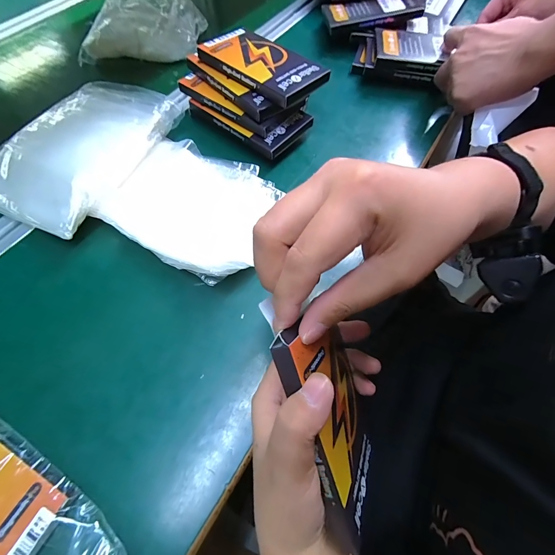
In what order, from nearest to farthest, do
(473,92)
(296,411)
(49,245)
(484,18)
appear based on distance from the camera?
(296,411), (49,245), (473,92), (484,18)

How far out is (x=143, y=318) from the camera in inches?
10.06

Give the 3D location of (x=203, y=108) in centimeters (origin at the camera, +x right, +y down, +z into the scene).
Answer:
(-8.9, -20.3, 35.1)

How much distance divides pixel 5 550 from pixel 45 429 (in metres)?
0.066

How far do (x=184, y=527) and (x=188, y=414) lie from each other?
2.67 inches

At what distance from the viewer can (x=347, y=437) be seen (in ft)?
0.610

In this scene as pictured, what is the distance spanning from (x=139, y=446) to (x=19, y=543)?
0.078 metres

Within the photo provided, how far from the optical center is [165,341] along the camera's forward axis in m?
0.249

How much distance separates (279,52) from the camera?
1.108 ft

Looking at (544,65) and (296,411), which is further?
(544,65)

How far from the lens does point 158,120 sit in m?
0.324

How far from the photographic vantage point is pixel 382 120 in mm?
393

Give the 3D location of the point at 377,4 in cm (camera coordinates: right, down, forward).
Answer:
(15.0, -41.0, 43.9)

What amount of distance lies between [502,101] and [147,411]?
47.3 centimetres

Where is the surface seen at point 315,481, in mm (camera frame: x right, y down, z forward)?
(20, 110, 157)

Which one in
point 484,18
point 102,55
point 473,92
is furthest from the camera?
point 102,55

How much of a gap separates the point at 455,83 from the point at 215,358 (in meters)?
0.396

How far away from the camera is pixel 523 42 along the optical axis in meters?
0.278

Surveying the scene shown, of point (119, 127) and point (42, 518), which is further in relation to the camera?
point (119, 127)

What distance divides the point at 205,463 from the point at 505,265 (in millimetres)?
246

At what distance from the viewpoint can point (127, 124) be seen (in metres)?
0.313

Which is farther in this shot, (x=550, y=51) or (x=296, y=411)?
(x=550, y=51)

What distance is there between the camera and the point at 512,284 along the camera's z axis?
192 mm
